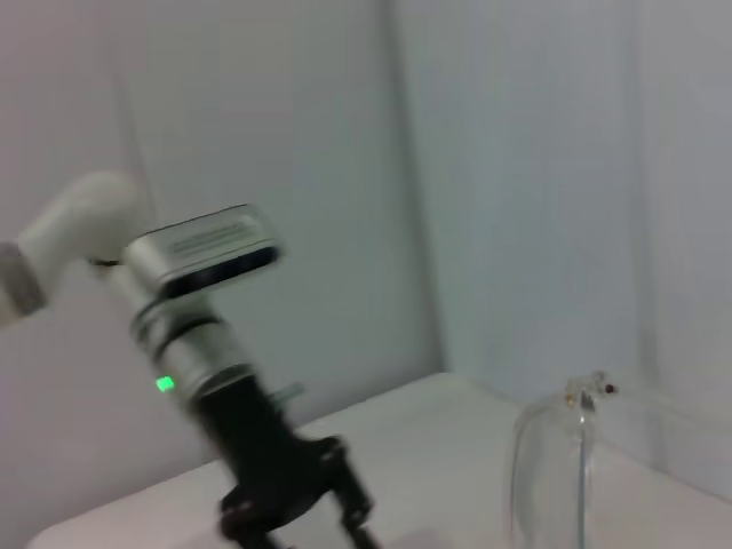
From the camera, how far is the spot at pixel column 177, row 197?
0.839 metres
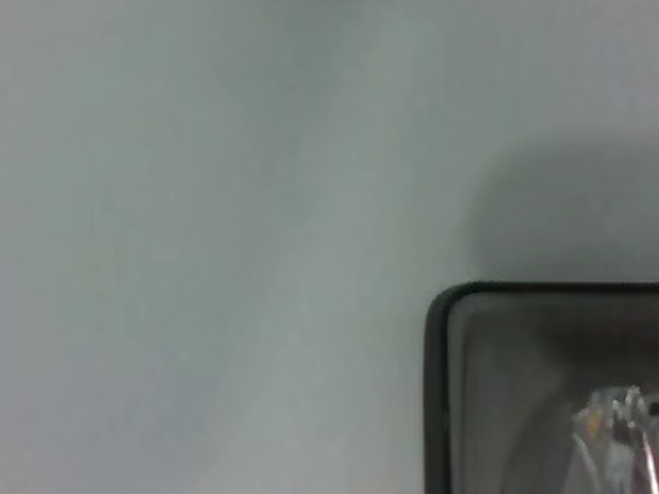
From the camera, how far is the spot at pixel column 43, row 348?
0.209 metres
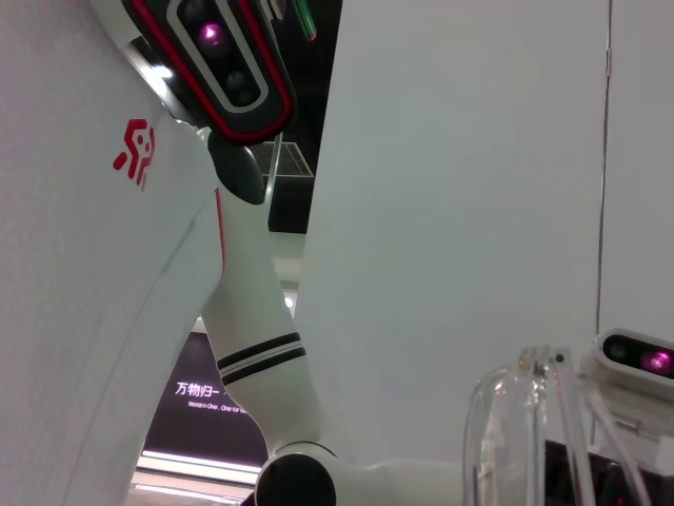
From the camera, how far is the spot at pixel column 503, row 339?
0.780 metres
